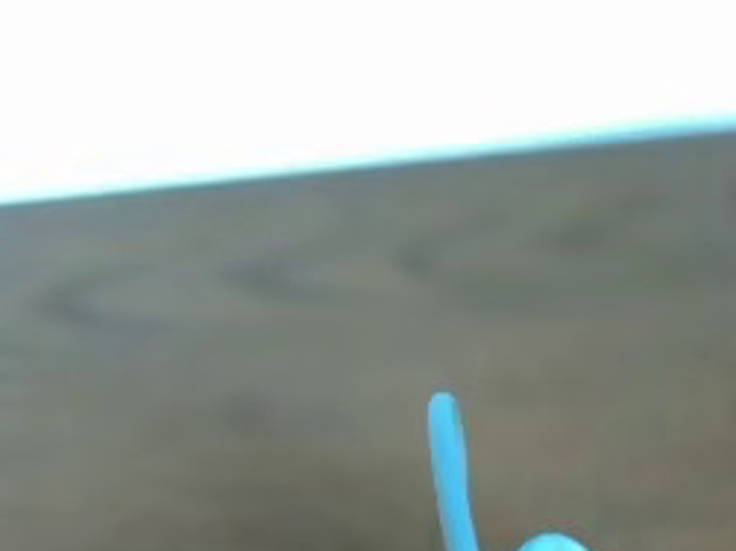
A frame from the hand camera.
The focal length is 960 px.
Prompt: Could you check which is nearer to the camera, the spot at 643,464 or the spot at 63,297?
Response: spot at 643,464

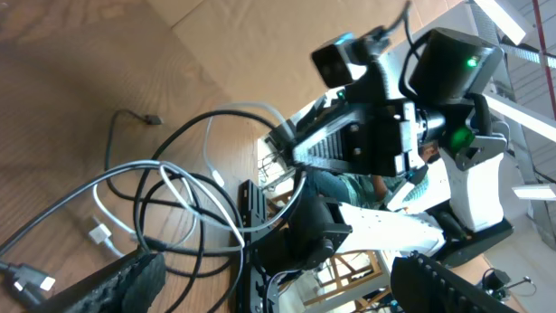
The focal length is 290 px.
Prompt: Could you check which is nearer to the camera, the spot at 541,200 or the spot at 73,83?
Response: spot at 73,83

